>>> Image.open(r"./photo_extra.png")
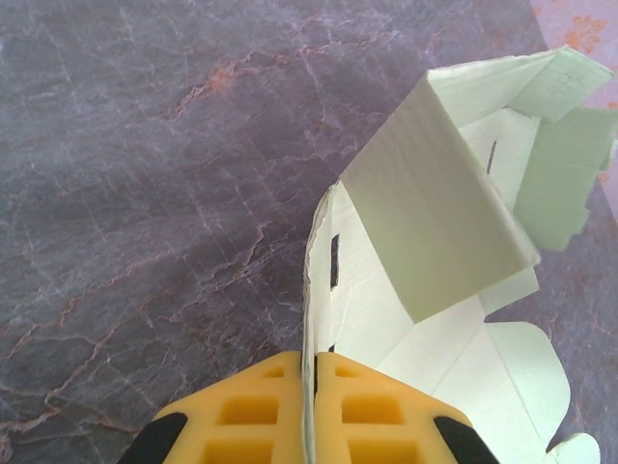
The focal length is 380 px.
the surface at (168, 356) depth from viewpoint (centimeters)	13.1
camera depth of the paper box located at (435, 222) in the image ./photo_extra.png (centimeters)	9.0
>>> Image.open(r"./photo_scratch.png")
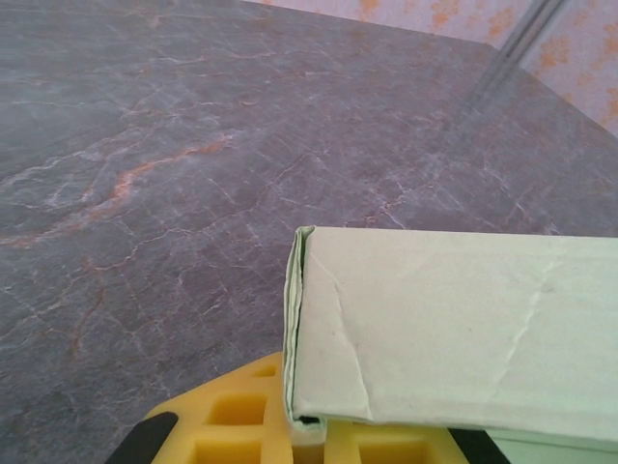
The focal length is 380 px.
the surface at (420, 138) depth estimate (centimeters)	33.6
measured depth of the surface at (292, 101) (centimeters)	30.6
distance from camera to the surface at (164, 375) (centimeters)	14.1
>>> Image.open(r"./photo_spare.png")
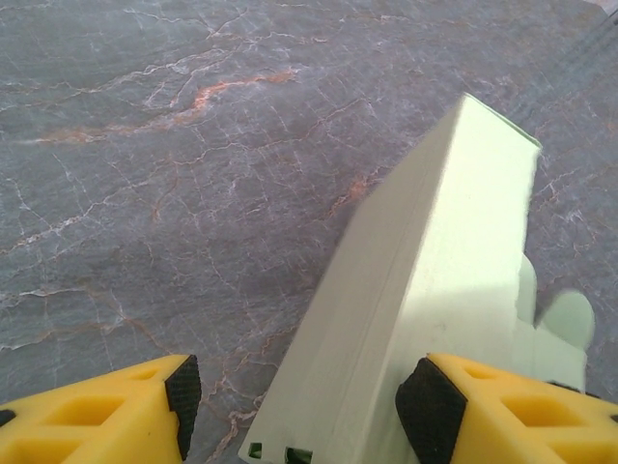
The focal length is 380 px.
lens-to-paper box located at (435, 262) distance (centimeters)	11.5
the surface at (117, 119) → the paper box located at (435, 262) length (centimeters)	18.7
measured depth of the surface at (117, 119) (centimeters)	21.0
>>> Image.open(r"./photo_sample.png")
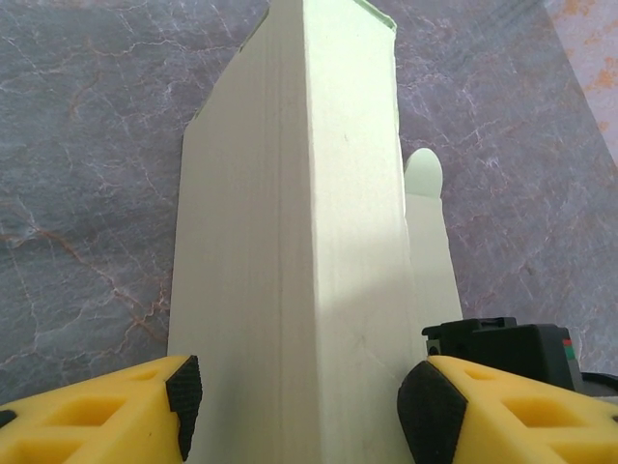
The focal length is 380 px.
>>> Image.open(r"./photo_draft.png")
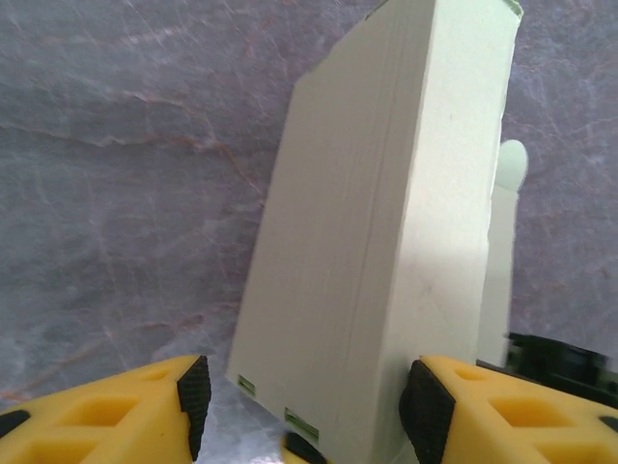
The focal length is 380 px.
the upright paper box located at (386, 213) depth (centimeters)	10.1
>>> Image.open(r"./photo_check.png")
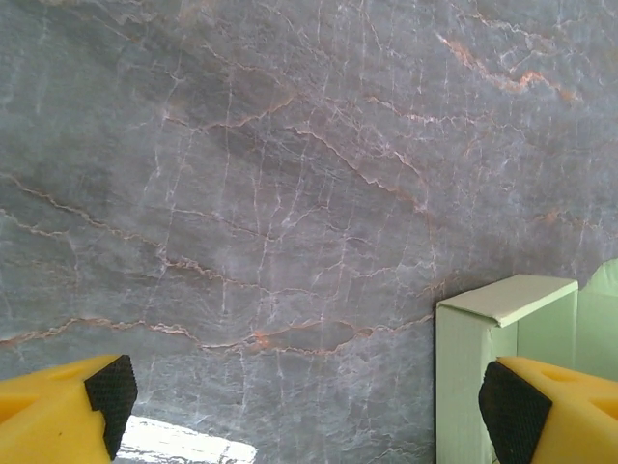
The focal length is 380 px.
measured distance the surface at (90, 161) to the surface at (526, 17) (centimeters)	30.3
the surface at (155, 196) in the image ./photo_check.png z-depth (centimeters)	14.8
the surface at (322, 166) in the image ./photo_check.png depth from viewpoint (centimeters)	18.8
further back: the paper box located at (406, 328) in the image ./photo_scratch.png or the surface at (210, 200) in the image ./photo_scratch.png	surface at (210, 200) in the image ./photo_scratch.png
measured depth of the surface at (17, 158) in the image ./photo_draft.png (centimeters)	14.1
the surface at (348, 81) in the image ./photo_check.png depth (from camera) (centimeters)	19.3
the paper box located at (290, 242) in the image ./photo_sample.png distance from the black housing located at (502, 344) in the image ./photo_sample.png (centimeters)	7.4
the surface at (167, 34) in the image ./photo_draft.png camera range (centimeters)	17.2
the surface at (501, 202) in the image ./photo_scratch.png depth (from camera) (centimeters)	30.8
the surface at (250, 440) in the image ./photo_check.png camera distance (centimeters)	17.9
